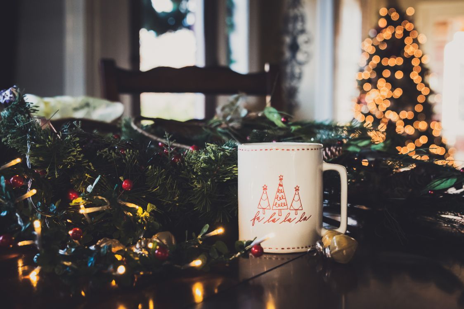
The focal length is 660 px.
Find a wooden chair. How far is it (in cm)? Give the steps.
Position in the image: (189, 82)
Endpoints: (101, 79), (280, 85)
Size in pixels = sqrt((280 - 101)^2 + (85 - 79)^2) = 179 px
Actual size: about 48.3 cm
Depth = focal length * actual size / size in pixels = 660 * 48.3 / 179 = 178.1 cm
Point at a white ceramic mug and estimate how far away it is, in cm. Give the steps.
Position in the image: (284, 194)
Endpoints: (277, 142), (292, 251)
Size in pixels = sqrt((292 - 277)^2 + (251 - 142)^2) = 110 px
Actual size: about 11.2 cm
Depth = focal length * actual size / size in pixels = 660 * 11.2 / 110 = 67.2 cm
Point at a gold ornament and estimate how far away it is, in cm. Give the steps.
Position in the image: (335, 246)
Endpoints: (308, 249), (356, 248)
Size in pixels = sqrt((356 - 308)^2 + (249 - 248)^2) = 48 px
Actual size: about 4.6 cm
Depth = focal length * actual size / size in pixels = 660 * 4.6 / 48 = 63.2 cm
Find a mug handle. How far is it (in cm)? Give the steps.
Position in the image: (342, 196)
Endpoints: (337, 164), (341, 232)
Size in pixels = sqrt((341 - 337)^2 + (232 - 164)^2) = 68 px
Actual size: about 7.2 cm
Depth = focal length * actual size / size in pixels = 660 * 7.2 / 68 = 69.9 cm
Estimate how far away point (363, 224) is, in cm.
78.8
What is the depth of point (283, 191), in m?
0.67
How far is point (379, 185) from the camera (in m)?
0.75
